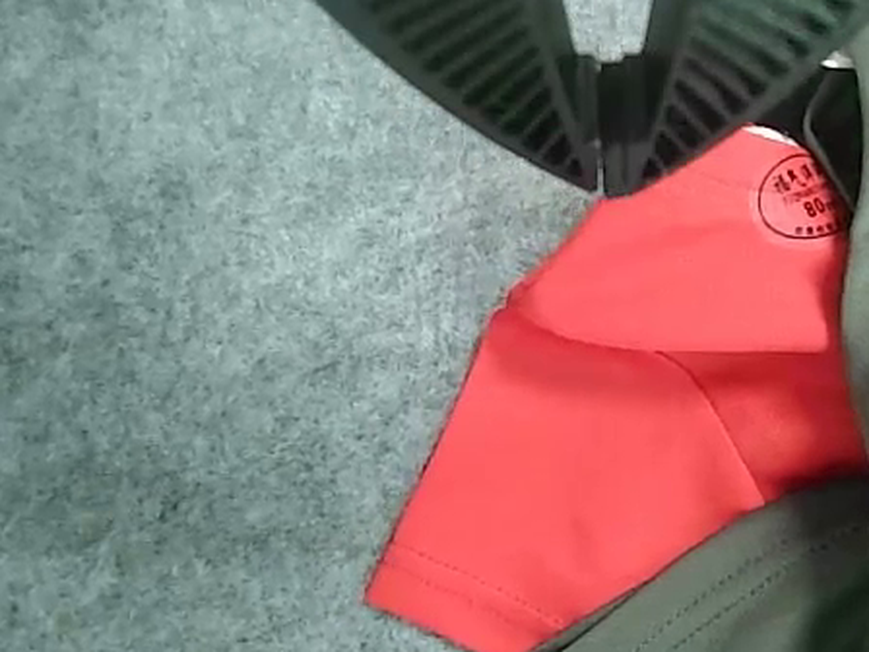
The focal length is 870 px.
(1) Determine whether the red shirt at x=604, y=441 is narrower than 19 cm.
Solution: yes
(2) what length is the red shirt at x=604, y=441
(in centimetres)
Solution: 13.4 cm
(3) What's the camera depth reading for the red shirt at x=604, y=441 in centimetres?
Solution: 23.6 cm
